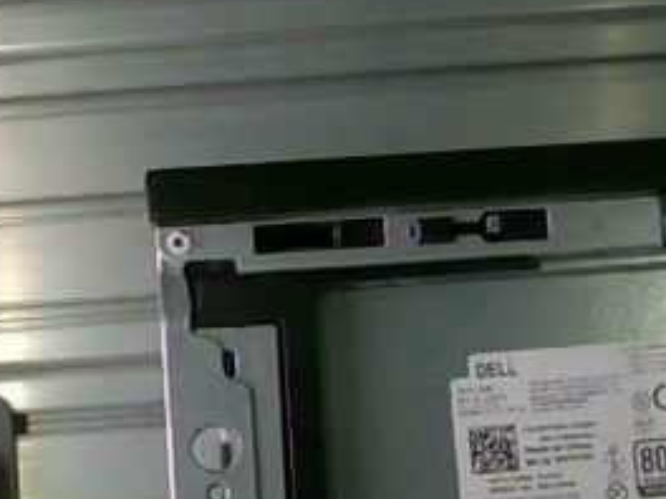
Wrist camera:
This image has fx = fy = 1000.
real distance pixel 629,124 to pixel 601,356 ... 200 mm.
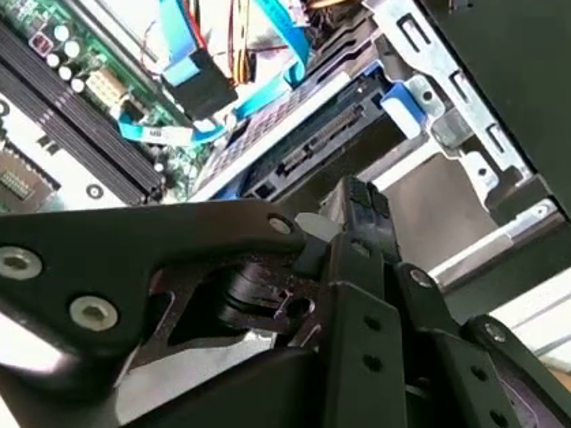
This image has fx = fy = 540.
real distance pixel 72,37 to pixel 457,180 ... 238 mm.
